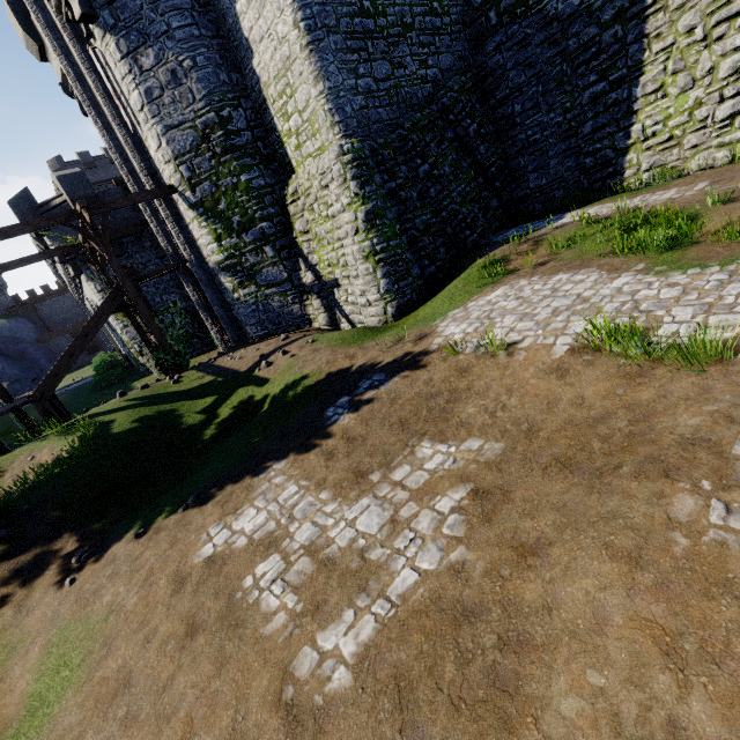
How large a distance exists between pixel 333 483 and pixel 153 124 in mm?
15710

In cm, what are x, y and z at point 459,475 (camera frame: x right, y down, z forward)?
(117, 139, 484)

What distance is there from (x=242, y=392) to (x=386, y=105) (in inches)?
428

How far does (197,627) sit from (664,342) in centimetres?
683

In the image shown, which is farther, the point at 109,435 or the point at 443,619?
the point at 109,435

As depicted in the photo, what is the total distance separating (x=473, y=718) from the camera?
253cm

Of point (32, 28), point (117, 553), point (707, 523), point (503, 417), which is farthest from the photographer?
point (32, 28)

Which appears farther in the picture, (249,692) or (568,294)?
(568,294)

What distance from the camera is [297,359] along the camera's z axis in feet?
37.1

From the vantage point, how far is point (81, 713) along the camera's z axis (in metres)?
4.09

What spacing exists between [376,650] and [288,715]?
0.86 meters

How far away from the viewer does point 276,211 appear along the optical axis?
15.1 metres

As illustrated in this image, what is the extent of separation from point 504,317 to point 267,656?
6806mm

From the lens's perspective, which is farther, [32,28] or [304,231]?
[32,28]

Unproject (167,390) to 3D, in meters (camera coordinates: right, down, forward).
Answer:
(-7.26, 0.72, 13.24)

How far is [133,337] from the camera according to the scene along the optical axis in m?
23.8

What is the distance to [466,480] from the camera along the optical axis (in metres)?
4.71

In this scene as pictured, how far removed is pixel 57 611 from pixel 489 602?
22.1 feet

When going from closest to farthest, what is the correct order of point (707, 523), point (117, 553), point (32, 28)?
point (707, 523)
point (117, 553)
point (32, 28)

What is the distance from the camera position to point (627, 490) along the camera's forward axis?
323 cm

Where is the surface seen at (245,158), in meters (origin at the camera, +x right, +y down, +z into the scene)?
(-4.79, -8.14, 14.27)

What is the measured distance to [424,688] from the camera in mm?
2830

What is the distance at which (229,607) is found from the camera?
4418 mm
